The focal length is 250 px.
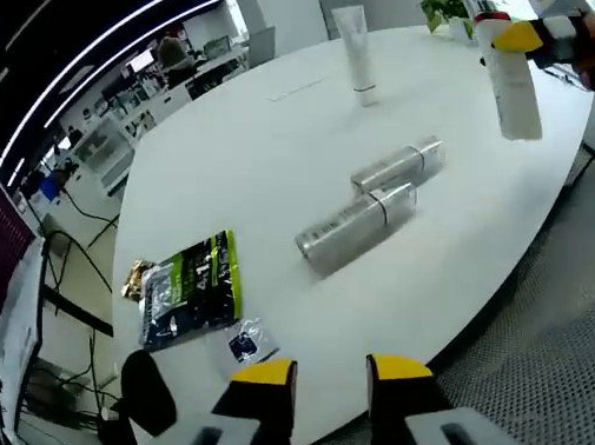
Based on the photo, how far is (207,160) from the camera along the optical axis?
0.446 m

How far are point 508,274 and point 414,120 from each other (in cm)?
27.2

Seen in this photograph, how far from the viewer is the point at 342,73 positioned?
0.563m

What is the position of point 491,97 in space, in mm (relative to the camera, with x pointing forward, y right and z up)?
(339, 375, 269)

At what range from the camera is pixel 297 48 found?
2390 mm

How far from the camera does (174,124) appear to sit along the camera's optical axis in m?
0.764

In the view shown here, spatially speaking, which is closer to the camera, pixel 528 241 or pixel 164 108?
pixel 528 241

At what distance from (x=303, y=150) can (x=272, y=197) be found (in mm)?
97

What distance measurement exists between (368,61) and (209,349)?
1.495 feet

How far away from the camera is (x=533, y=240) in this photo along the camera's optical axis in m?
0.163

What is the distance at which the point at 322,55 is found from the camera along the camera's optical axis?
780mm

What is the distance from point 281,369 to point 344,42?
1.387ft

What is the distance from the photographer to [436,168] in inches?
10.11

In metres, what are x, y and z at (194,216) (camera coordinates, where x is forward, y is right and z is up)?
(0.344, -0.151, 0.012)

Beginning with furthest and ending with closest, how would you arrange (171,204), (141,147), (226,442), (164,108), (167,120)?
(164,108) > (167,120) > (141,147) > (171,204) > (226,442)

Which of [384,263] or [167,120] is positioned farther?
[167,120]

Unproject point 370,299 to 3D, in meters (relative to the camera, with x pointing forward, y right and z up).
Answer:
(0.190, 0.059, -0.063)

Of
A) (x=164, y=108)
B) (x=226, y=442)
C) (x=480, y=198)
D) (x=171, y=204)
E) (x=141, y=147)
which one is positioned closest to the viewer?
(x=226, y=442)

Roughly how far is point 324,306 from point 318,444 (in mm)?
118

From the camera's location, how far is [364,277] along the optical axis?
20.4cm

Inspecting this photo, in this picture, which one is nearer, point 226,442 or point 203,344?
point 226,442

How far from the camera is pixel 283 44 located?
2.293 meters

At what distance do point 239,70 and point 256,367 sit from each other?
302.6cm
